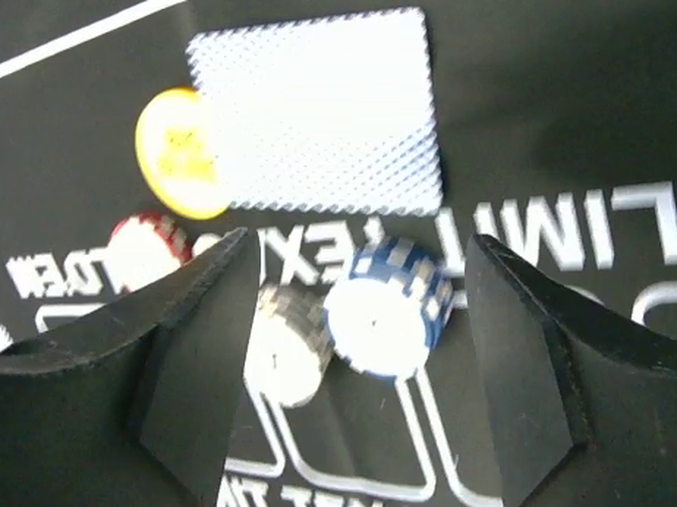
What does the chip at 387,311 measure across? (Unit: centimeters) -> 3.8
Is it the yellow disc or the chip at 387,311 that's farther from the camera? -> yellow disc
